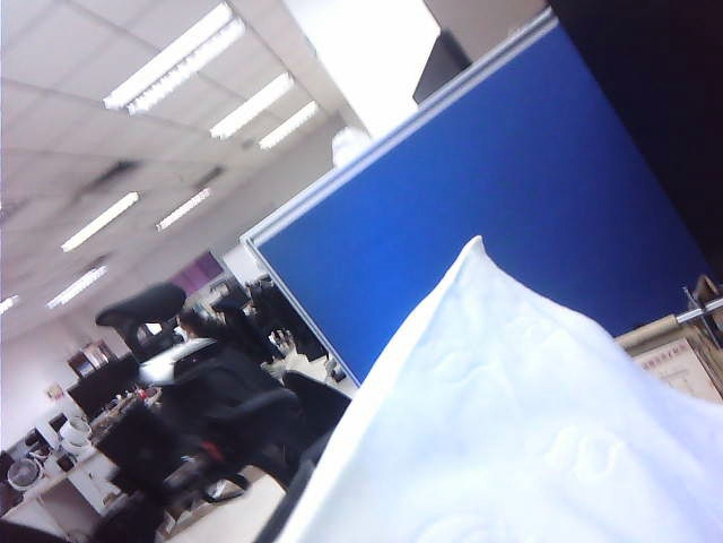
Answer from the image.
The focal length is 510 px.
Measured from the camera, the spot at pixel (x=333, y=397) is 129 centimetres away.
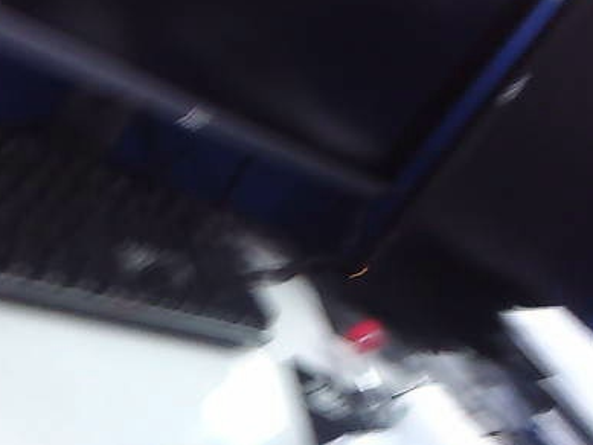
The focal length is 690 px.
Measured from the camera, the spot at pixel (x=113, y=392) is 43 centimetres away.
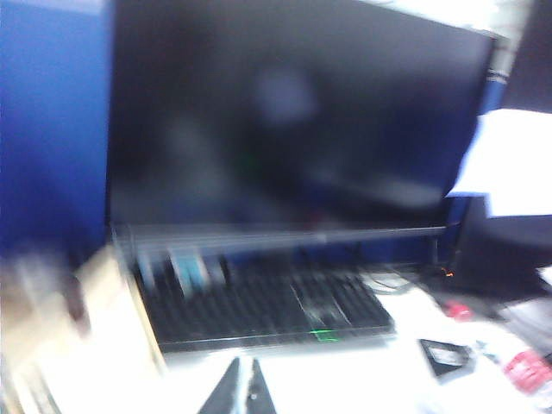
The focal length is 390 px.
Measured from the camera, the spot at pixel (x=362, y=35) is 52 centimetres away.
